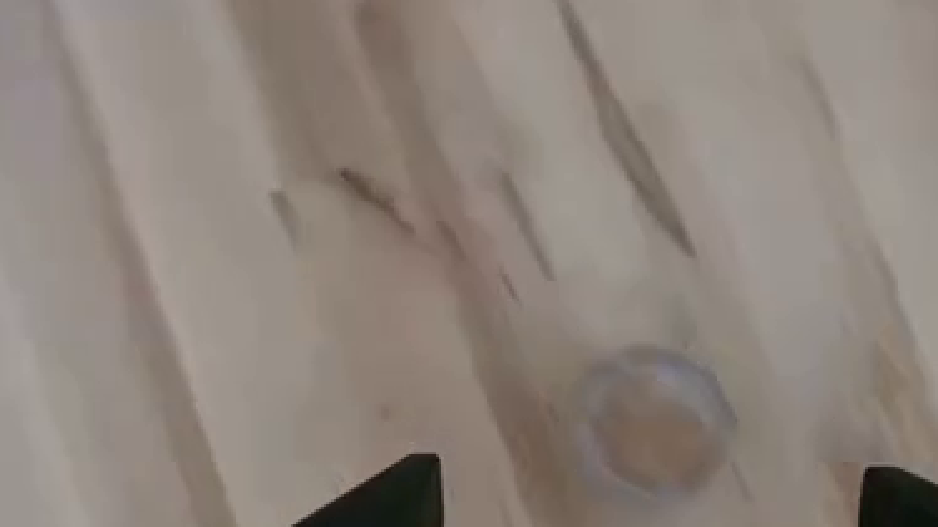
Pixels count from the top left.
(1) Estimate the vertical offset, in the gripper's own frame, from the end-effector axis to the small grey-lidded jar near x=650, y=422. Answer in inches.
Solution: down 2.1 inches
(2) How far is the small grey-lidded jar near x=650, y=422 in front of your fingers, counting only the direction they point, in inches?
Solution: ~5.5 inches
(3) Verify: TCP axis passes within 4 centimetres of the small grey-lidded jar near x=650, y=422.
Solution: no
